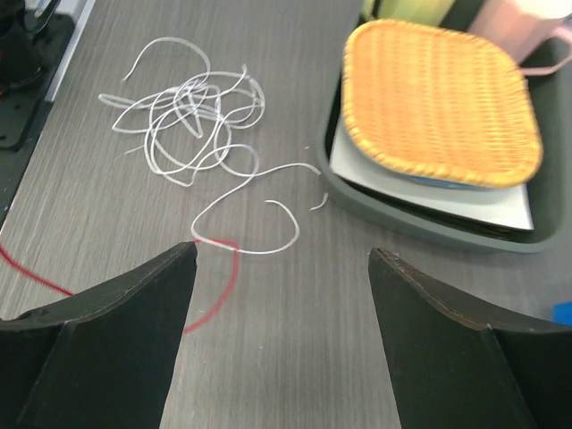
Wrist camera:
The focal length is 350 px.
Of the two, the spot at (112, 54) and the spot at (278, 415), which one is farther back? Reply in plain English.
The spot at (112, 54) is deeper.

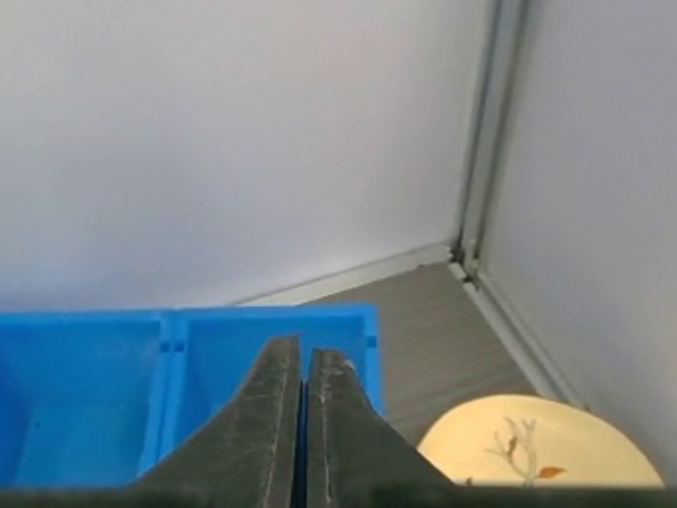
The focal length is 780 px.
Of the two, the spot at (460, 159) and the spot at (367, 384), which one is farther back? Reply in plain English.
The spot at (460, 159) is deeper.

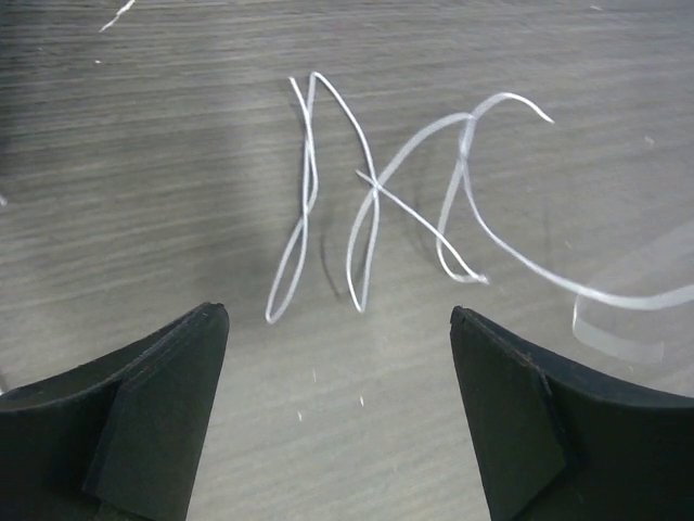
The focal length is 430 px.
Of the two, the spot at (380, 381) and the spot at (56, 443), which one is farther back? Reply in plain English.
The spot at (380, 381) is deeper.

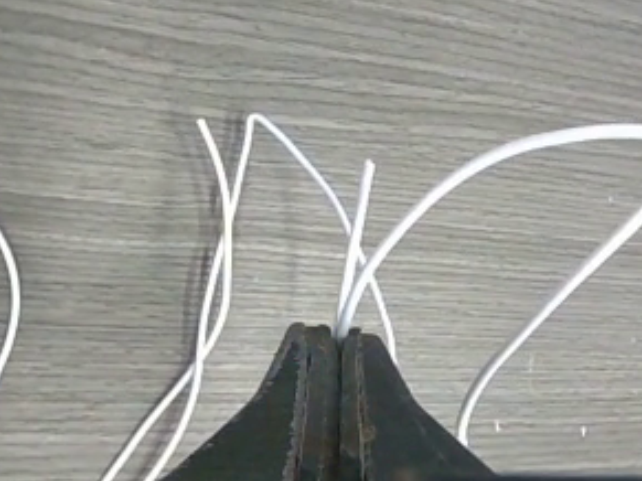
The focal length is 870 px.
Of the two, the spot at (1, 34) and the spot at (523, 126), which one is farther back? Reply in plain English.
The spot at (523, 126) is deeper.

